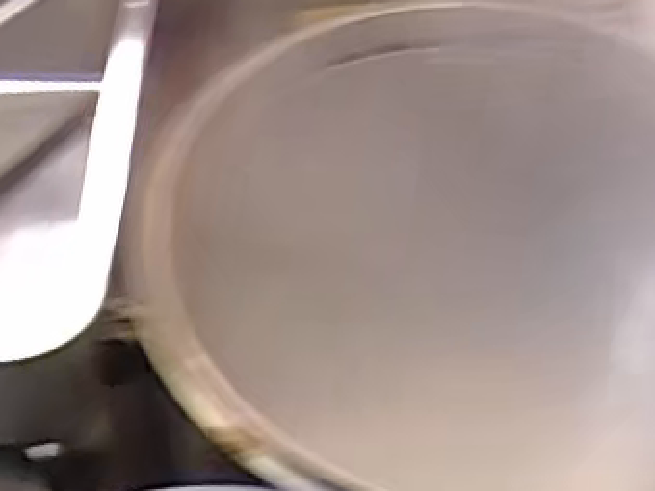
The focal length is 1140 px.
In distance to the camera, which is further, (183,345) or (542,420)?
(542,420)

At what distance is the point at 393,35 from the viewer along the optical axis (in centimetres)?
104.8

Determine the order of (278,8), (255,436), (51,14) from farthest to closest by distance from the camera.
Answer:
(278,8)
(51,14)
(255,436)

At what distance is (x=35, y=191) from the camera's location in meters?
1.10

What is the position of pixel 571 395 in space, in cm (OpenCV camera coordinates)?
(21.1, 13.1, 104.0)

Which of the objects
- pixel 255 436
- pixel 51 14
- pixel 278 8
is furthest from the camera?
pixel 278 8

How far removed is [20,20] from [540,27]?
0.46 metres

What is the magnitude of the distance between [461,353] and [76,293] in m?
0.40

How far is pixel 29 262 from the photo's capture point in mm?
1149

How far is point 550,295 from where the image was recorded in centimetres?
100.7

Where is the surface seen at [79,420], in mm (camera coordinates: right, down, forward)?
(-170, 121, 778)

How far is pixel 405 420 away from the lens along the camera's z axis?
1.02 m

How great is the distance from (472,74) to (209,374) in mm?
420

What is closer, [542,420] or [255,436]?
[255,436]

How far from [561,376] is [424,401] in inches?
4.80

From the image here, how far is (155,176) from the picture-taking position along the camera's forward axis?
0.87m

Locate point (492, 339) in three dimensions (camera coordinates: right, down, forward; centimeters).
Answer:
(14.6, 8.4, 105.6)

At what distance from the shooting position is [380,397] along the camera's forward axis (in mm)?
1029

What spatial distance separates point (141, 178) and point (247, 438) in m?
0.23

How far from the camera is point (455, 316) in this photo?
1061 mm

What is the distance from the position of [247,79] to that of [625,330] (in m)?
0.39

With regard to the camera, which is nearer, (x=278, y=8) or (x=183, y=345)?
(x=183, y=345)

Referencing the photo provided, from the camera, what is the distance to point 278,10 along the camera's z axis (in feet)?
3.61
